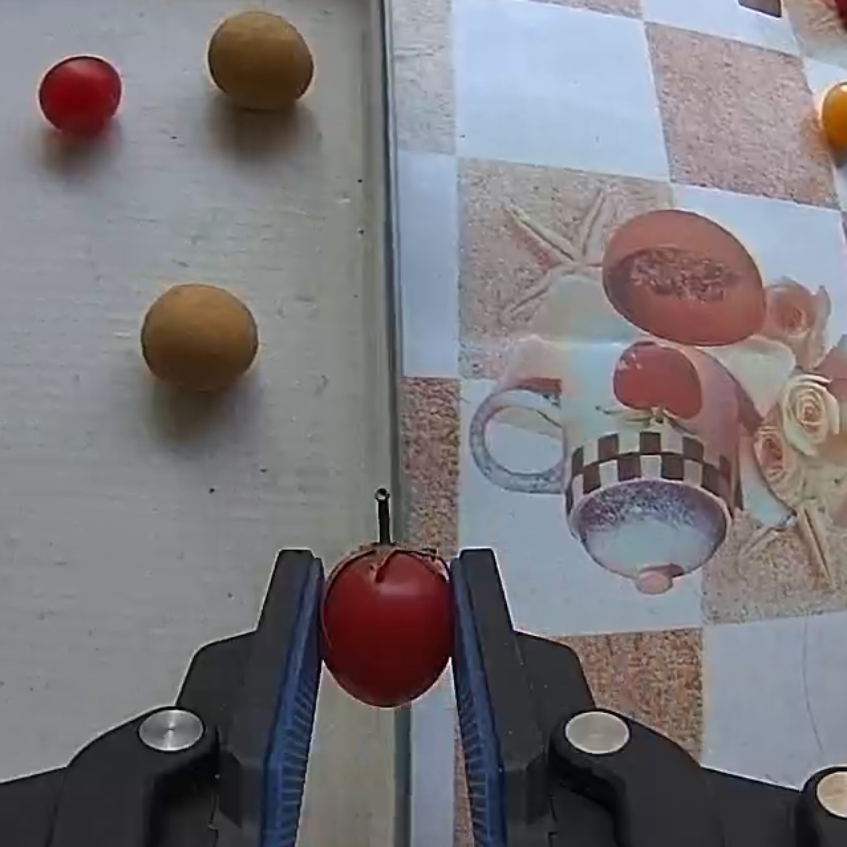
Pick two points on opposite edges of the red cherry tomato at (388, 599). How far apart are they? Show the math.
Real span ≈ 1.8 cm
Endpoints: (323, 599), (452, 599)
Span in the image = 452 - 323 = 129 px
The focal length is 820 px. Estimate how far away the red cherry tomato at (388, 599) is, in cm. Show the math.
Distance from the camera = focal length · real span / span in the image = 820 · 1.8 / 129 = 11.4 cm
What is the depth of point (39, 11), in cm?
21.2
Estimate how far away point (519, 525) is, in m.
0.194
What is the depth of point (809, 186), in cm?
23.7
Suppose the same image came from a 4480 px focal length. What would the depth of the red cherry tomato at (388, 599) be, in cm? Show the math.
Distance from the camera = focal length · real span / span in the image = 4480 · 1.8 / 129 = 62.5 cm
